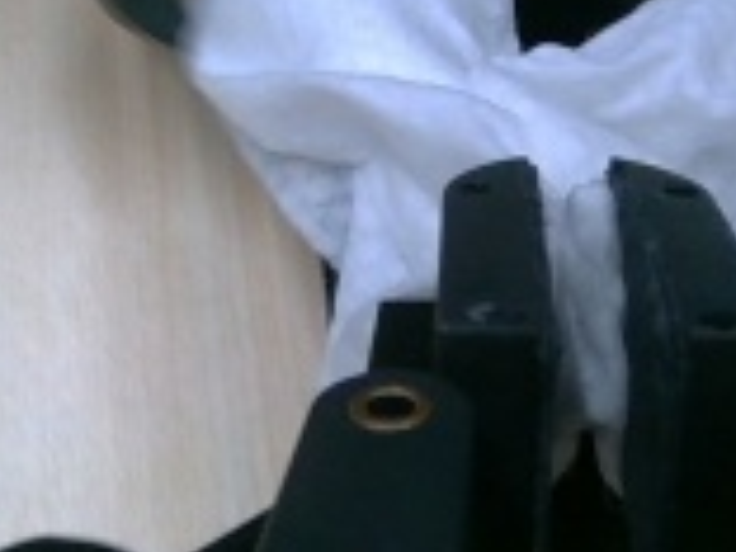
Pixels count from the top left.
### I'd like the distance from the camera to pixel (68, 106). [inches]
6.8 in.

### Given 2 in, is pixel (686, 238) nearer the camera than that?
No.

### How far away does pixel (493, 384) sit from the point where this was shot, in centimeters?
7.2 cm.

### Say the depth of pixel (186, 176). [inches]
6.5 in.

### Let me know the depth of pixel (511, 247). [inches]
3.2 in.

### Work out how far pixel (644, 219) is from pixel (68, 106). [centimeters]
11.5 cm.

